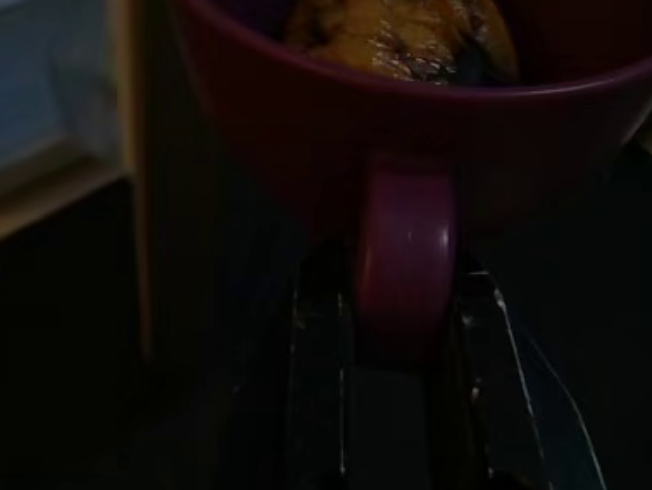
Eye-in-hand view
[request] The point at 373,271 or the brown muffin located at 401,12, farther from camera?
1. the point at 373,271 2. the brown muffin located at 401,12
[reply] 2
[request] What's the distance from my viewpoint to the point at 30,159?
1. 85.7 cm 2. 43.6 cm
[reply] 1
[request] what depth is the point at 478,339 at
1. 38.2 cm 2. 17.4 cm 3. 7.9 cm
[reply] 3
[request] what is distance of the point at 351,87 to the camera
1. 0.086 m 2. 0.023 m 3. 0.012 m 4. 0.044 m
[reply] 1
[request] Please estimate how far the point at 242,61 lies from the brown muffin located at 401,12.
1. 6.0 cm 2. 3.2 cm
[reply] 1
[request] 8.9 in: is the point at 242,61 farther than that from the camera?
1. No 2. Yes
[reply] 1
